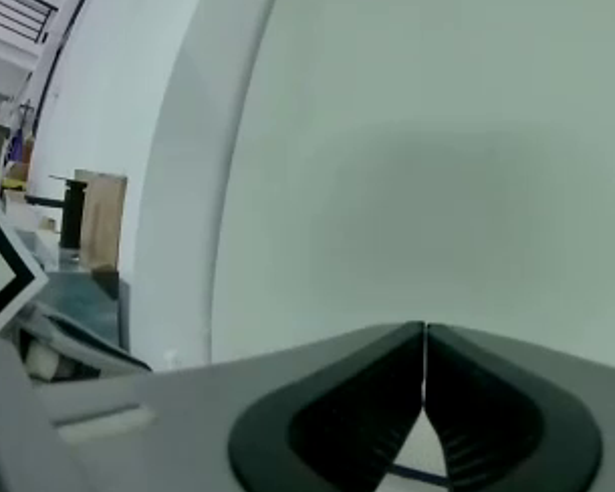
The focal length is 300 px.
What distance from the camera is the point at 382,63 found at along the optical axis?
0.543m

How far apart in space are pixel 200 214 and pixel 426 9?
727 mm

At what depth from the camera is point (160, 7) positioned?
2.723 ft

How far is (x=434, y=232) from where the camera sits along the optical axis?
1.594 feet

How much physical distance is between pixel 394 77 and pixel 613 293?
0.561 meters

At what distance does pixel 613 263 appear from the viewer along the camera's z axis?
0.305 m

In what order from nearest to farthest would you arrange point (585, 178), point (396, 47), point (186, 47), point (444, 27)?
point (585, 178) → point (444, 27) → point (396, 47) → point (186, 47)

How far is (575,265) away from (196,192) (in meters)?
0.830

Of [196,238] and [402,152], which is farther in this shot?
[196,238]

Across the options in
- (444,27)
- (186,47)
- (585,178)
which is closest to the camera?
(585,178)

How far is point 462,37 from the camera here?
1.423 ft

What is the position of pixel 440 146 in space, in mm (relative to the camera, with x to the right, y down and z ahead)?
(225, -172, 473)

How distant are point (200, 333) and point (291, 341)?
30.1cm

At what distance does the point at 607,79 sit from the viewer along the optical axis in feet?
0.910

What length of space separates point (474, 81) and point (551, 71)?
0.464ft

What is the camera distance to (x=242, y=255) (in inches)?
30.67

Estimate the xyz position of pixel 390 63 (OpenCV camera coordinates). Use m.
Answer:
(0.148, -0.369, 0.532)

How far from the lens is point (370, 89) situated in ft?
1.839

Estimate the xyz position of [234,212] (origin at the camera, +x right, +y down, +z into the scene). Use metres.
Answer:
(-0.183, -0.079, 0.801)

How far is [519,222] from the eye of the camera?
39.6 cm

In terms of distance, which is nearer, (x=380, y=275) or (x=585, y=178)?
(x=585, y=178)

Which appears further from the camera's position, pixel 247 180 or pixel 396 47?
pixel 247 180

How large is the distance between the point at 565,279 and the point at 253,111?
794mm
